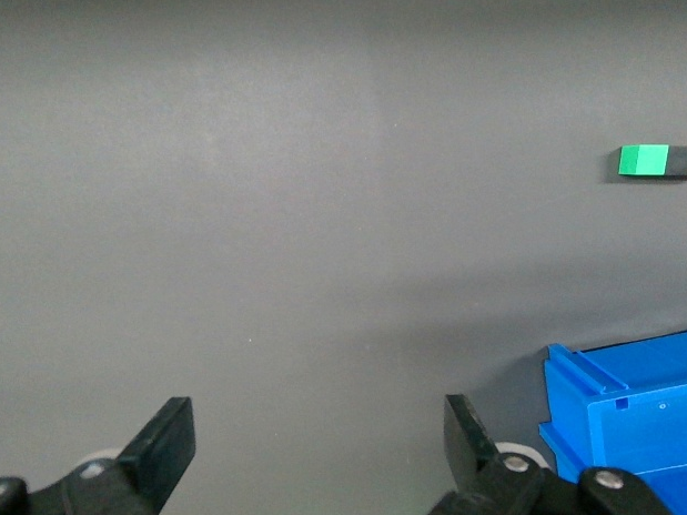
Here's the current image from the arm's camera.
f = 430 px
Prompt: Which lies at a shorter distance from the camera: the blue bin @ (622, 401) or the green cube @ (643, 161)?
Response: Should be the blue bin.

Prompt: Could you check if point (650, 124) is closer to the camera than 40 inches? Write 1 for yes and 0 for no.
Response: 1

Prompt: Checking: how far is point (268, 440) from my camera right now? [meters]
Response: The camera is 0.613 meters from point (268, 440).

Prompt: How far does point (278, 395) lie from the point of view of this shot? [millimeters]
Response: The camera is 601 millimeters from point (278, 395).

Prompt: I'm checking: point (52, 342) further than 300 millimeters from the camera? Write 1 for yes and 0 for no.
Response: 1

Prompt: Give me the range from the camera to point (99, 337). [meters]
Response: Depth: 0.587 meters.

